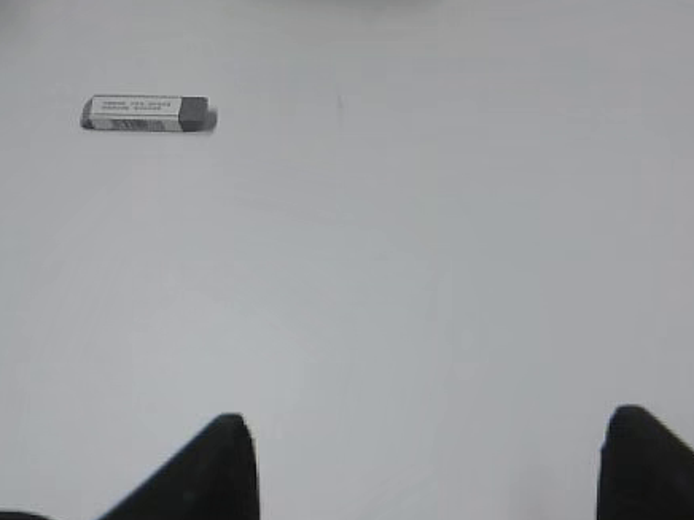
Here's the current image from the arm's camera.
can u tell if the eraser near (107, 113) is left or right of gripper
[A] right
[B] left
B

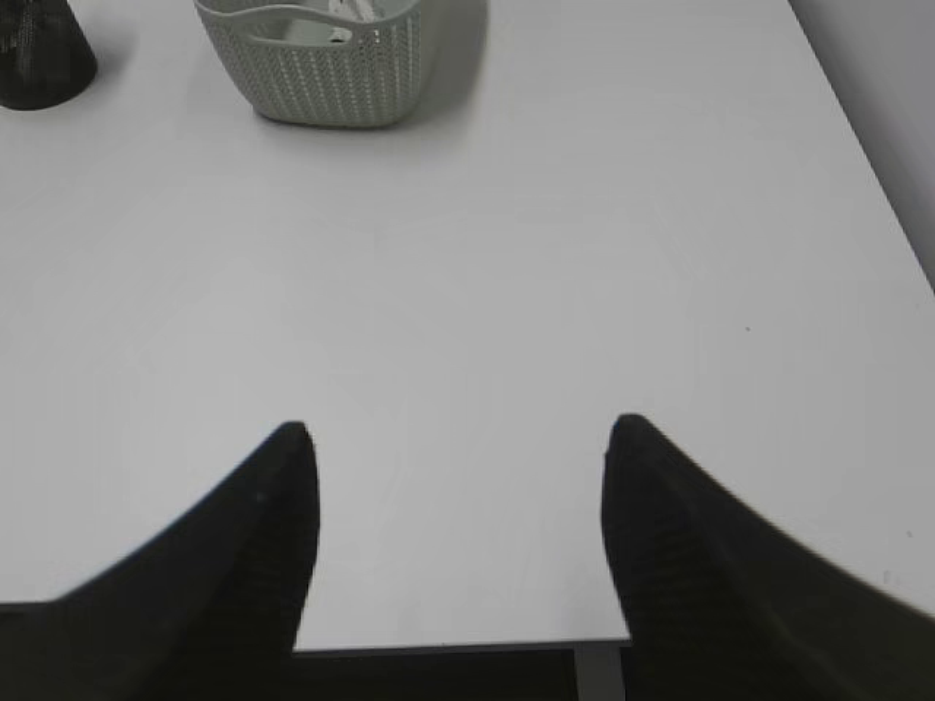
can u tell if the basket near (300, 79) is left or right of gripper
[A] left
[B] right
A

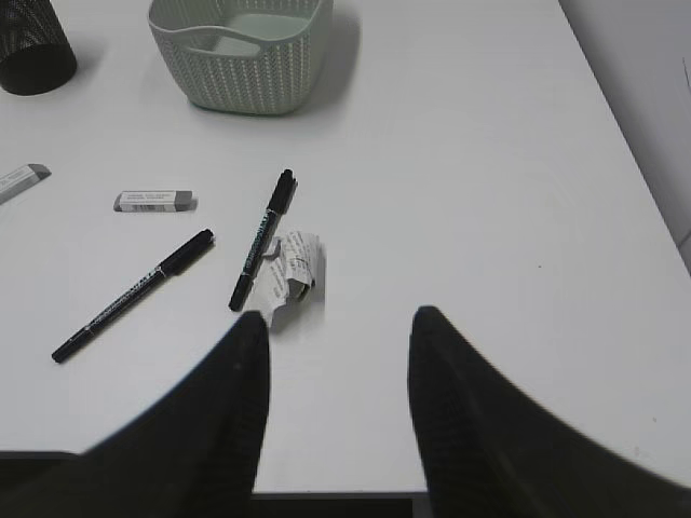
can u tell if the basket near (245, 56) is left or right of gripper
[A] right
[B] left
B

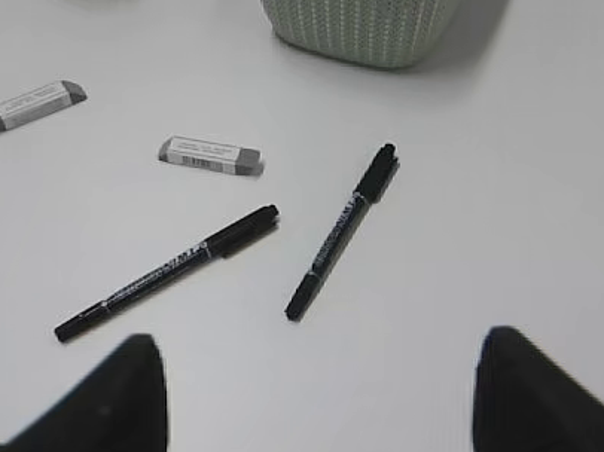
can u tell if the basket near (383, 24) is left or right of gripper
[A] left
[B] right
B

